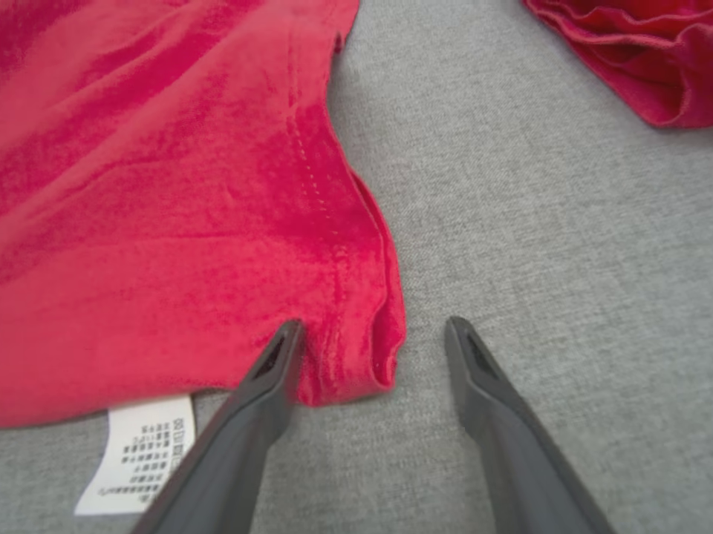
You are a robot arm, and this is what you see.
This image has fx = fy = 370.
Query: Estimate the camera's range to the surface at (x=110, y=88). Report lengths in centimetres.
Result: About 14.8 centimetres.
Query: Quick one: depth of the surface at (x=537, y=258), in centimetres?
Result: About 9.5 centimetres.
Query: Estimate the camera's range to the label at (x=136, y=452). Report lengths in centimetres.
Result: About 9.3 centimetres.
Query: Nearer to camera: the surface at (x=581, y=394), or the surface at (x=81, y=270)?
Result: The surface at (x=581, y=394).
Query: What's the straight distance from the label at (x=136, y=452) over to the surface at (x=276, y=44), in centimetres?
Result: About 12.7 centimetres.
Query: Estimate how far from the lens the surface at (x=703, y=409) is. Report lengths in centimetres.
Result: About 7.1 centimetres.
